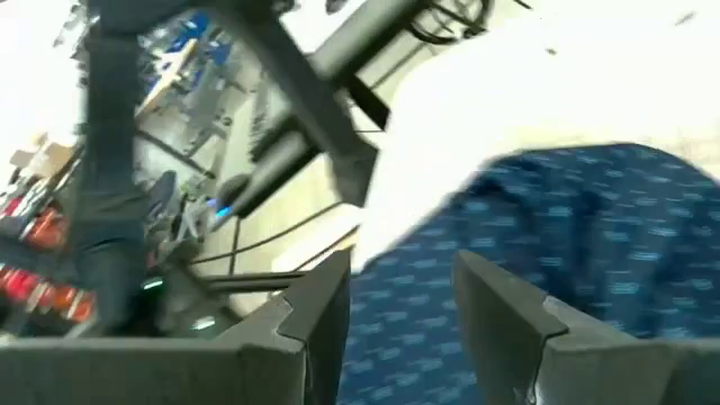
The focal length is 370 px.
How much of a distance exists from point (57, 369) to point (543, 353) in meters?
0.068

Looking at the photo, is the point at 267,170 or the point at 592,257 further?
the point at 267,170

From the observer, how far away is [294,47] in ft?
1.077

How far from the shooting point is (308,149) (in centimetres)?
79.5

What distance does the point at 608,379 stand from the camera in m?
0.049

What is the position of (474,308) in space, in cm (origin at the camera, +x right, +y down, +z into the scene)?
(2.8, 2.7, 9.3)

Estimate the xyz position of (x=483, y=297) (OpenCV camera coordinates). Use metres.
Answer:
(0.029, 0.022, 0.087)

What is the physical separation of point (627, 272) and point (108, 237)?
1.051 feet

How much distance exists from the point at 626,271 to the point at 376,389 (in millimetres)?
107

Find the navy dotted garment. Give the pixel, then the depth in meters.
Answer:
(585, 235), 0.144 meters

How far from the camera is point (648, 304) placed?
0.120 meters

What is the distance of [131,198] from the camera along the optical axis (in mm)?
276

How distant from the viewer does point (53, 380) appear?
0.035 m

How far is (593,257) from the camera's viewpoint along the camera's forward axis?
13.8 centimetres

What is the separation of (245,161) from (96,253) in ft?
2.216

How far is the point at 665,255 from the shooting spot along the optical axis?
5.04 inches

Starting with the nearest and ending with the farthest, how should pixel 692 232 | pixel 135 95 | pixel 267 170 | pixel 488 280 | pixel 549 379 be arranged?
pixel 549 379, pixel 488 280, pixel 692 232, pixel 135 95, pixel 267 170

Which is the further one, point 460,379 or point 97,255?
point 97,255
